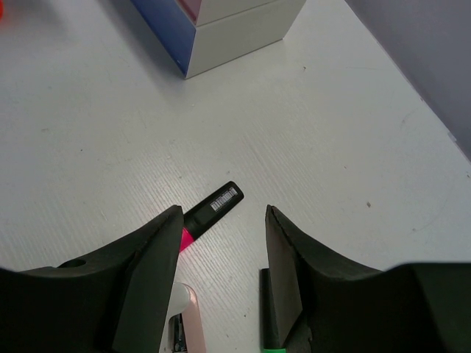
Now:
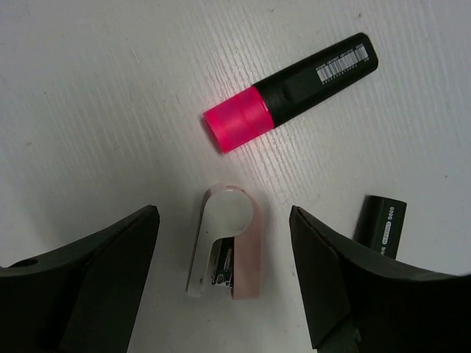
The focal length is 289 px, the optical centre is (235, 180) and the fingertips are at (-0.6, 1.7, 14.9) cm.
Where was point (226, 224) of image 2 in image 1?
[176, 304]
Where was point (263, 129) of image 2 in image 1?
[187, 243]
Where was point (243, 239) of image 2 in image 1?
[188, 314]
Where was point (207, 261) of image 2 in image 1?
[167, 338]
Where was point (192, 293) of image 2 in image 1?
out of view
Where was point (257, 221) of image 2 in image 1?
[195, 302]
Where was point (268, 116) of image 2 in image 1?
[188, 235]
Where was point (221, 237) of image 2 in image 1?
[174, 315]
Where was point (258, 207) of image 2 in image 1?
[194, 292]
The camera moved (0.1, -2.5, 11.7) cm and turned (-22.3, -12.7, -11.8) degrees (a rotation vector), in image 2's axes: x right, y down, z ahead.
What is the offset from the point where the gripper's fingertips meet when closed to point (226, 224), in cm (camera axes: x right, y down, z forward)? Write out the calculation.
Match in image 1: (176, 304)
Lens distortion: small
Corrected for the turn = (176, 304) rotated by (22.3, 12.7, 11.8) degrees = (232, 177)
Disparity in y = 177 - 224 = -47 px
Pixels from centre = 177 - 180 = -3 px
Depth = (focal length × move down - pixels from centre × move ahead) / disparity = (289 × (-2.5) - (-3) × 11.7) / (-47) = (-722.5 - (-35.1)) / (-47) = -687.4 / (-47) = 14.6 cm
Right of the camera = (x - centre x) × depth / focal length = (226 - 235) × 14.6 / 289 = -0.5 cm
Down from the camera = (y - centre y) × depth / focal length = (224 - 180) × 14.6 / 289 = 2.2 cm
From the fingertips = (right, down, depth) - fingertips = (-0.5, 2.2, 14.6) - (-0.6, 1.7, 14.9) = (0.1, 0.5, -0.3) cm
Between the fingers? yes
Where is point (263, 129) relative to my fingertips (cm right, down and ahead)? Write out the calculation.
Match in image 1: (187, 243)
Lens distortion: small
Corrected for the turn = (187, 243) rotated by (22.3, 12.7, 11.8) degrees = (252, 125)
Disparity in x = 252 - 263 = -11 px
Pixels from centre = 252 - 235 = 17 px
Depth = (focal length × move right - pixels from centre × move ahead) / disparity = (289 × 0.1 - 17 × 11.7) / (-11) = (28.9 - 198.9) / (-11) = -170 / (-11) = 15.5 cm
Right of the camera = (x - centre x) × depth / focal length = (263 - 235) × 15.5 / 289 = 1.5 cm
Down from the camera = (y - centre y) × depth / focal length = (129 - 180) × 15.5 / 289 = -2.7 cm
From the fingertips = (right, down, depth) - fingertips = (1.5, -2.7, 15.5) - (-0.6, 1.7, 14.9) = (2.1, -4.4, 0.6) cm
Between the fingers? no
